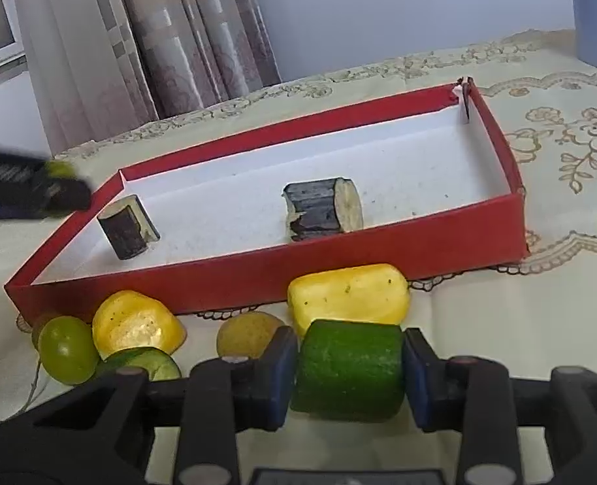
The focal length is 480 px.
camera-to-green grape-like fruit located at <66, 348> distance: 0.223 metres
sensor-to-green cucumber chunk located at <349, 379> distance: 0.124 metres
foreground pick, the red tray located at <266, 273> vs the brownish round fruit located at <246, 332>: the brownish round fruit
the surface at <77, 227> depth value: 0.365 metres
